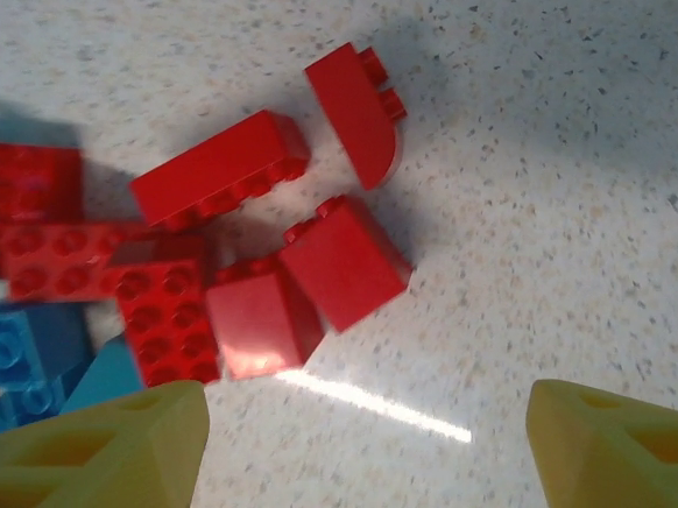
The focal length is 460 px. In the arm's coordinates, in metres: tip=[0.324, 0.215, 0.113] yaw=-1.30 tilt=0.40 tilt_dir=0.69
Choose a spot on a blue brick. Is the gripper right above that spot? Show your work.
Blue brick: pixel (35, 341)
Where the gripper would land: (405, 291)
Gap right in the picture: about -0.142 m
Gap up in the picture: about -0.015 m
Picture right, in the arm's axes = (cos(yaw), sin(yaw)) = (cos(-1.30), sin(-1.30)) = (0.267, -0.964)
Picture up, in the arm's axes = (-sin(yaw), cos(yaw)) = (0.964, 0.267)
Move = gap right * picture right + gap up * picture up = -0.142 * (0.267, -0.964) + (-0.015) * (0.964, 0.267) = (-0.052, 0.133) m
Goal = tip + move = (0.324, 0.215) + (-0.052, 0.133) = (0.272, 0.348) m
Distance to move = sqrt((-0.052)^2 + 0.133^2) = 0.143 m
Lined up (within 0.02 m)? 0.143 >= 0.02, so no
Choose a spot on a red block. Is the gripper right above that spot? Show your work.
Red block: pixel (340, 256)
Where the gripper would land: (405, 291)
Gap right in the picture: about -0.021 m
Gap up in the picture: about 0.019 m
Picture right, in the arm's axes = (cos(yaw), sin(yaw)) = (cos(-1.30), sin(-1.30)) = (0.267, -0.964)
Picture up, in the arm's axes = (-sin(yaw), cos(yaw)) = (0.964, 0.267)
Move = gap right * picture right + gap up * picture up = -0.021 * (0.267, -0.964) + 0.019 * (0.964, 0.267) = (0.013, 0.025) m
Goal = tip + move = (0.324, 0.215) + (0.013, 0.025) = (0.337, 0.240) m
Distance to move = sqrt(0.013^2 + 0.025^2) = 0.028 m
Lined up (within 0.02 m)? 0.028 >= 0.02, so no
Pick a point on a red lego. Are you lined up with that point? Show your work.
Red lego: pixel (346, 79)
Where the gripper would land: (405, 291)
Gap right in the picture: about -0.017 m
Gap up in the picture: about 0.081 m
Picture right, in the arm's axes = (cos(yaw), sin(yaw)) = (cos(-1.30), sin(-1.30)) = (0.267, -0.964)
Picture up, in the arm's axes = (-sin(yaw), cos(yaw)) = (0.964, 0.267)
Move = gap right * picture right + gap up * picture up = -0.017 * (0.267, -0.964) + 0.081 * (0.964, 0.267) = (0.074, 0.038) m
Goal = tip + move = (0.324, 0.215) + (0.074, 0.038) = (0.398, 0.253) m
Distance to move = sqrt(0.074^2 + 0.038^2) = 0.083 m
Lined up (within 0.02 m)? 0.083 >= 0.02, so no
